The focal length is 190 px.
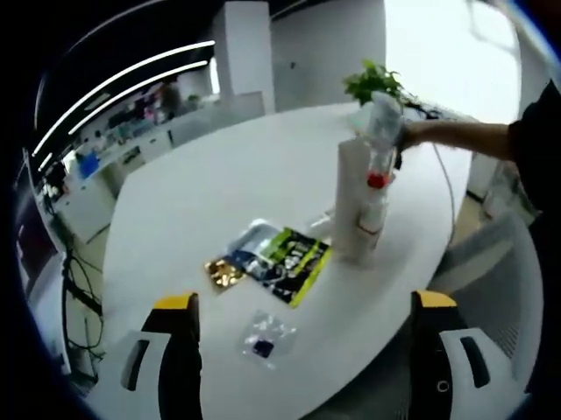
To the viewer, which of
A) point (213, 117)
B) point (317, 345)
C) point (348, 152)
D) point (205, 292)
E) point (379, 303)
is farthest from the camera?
point (213, 117)

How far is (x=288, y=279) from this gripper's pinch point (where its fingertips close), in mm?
140

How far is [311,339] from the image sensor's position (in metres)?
0.192

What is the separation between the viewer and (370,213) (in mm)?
199

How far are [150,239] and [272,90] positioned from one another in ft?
9.382

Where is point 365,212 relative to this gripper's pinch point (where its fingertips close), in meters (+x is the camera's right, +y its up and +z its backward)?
(0.080, 0.054, -0.080)

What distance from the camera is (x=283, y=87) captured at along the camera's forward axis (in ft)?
8.905

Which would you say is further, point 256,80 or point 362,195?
point 256,80

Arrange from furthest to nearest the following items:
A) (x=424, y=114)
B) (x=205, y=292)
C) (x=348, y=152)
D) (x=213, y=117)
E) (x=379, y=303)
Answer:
(x=213, y=117) → (x=424, y=114) → (x=205, y=292) → (x=379, y=303) → (x=348, y=152)

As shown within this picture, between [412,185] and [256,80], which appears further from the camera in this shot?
[256,80]

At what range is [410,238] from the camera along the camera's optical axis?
0.295m

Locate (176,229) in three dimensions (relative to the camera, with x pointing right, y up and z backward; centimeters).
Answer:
(-27.0, -3.2, -34.9)

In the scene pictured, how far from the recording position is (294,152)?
0.586m

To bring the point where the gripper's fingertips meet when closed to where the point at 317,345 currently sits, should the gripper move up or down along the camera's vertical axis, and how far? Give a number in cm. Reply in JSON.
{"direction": "down", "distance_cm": 10.8}

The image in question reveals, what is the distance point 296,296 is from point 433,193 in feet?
1.372

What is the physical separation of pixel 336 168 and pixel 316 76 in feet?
8.622

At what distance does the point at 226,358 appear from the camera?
0.561 feet

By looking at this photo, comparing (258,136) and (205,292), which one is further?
(258,136)

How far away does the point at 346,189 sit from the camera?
0.185 metres

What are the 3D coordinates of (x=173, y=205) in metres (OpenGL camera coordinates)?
(-0.333, 0.027, -0.419)

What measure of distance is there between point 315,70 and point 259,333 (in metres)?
3.061

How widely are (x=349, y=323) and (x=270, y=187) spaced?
338mm

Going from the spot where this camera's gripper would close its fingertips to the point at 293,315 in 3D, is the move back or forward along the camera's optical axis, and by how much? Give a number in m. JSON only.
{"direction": "forward", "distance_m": 0.094}

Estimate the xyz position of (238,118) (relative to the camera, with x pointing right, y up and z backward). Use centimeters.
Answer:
(-59.3, 97.0, -161.9)

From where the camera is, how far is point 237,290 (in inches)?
9.77

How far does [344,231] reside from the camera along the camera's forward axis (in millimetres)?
230

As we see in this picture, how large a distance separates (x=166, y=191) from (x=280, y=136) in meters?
0.487
